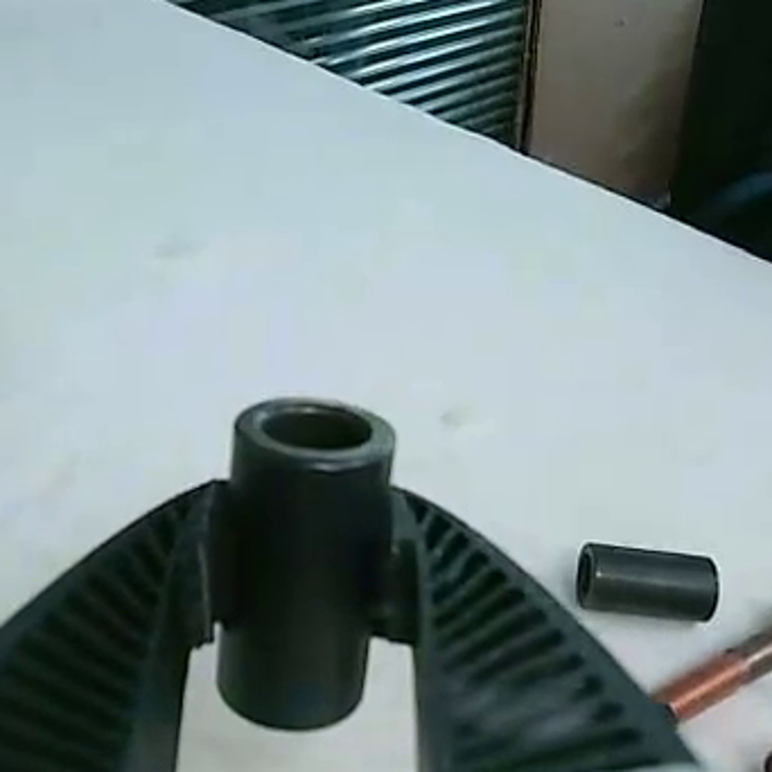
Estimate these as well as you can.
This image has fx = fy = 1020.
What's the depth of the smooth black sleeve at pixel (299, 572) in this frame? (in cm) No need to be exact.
11 centimetres
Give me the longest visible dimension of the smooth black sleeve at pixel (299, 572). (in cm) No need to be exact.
4 centimetres
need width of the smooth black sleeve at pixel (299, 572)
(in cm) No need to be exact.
2 centimetres
